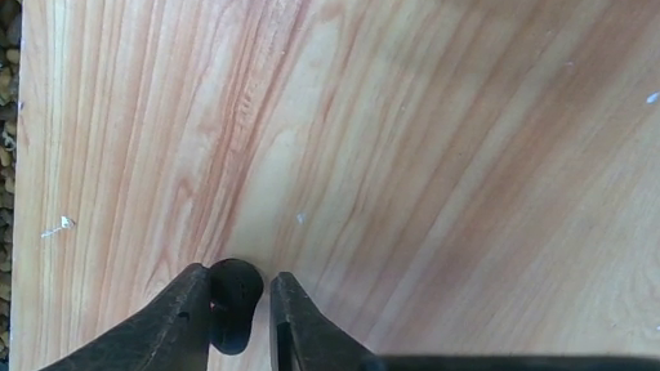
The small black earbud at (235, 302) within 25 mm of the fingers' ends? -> Yes
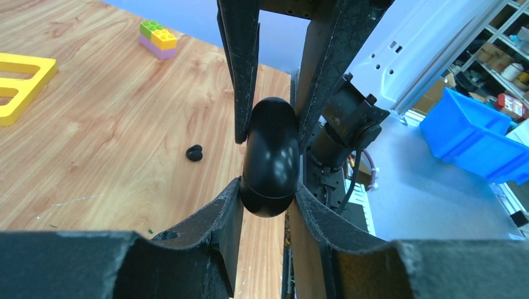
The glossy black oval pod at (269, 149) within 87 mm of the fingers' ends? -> Yes
